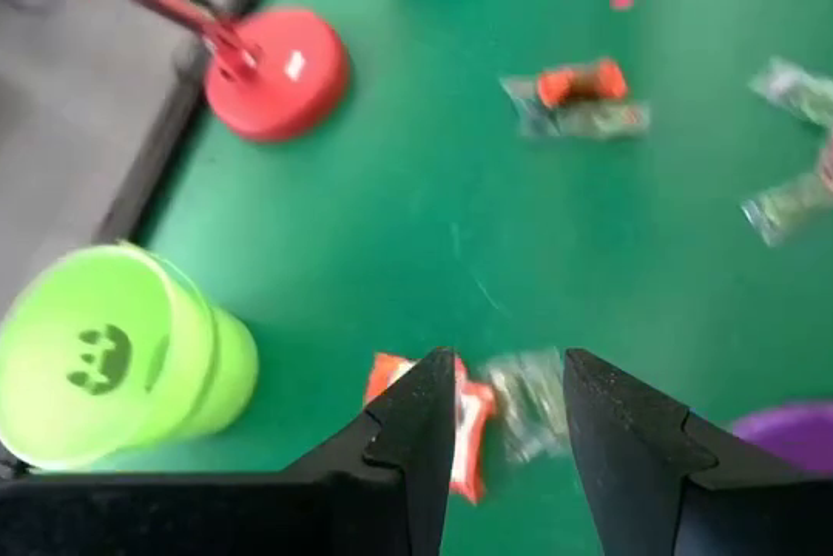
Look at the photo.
For alignment with the orange candy wrapper seen at (x=472, y=394), what lateral step should the arm take? Answer in inches.
left 0.2 inches
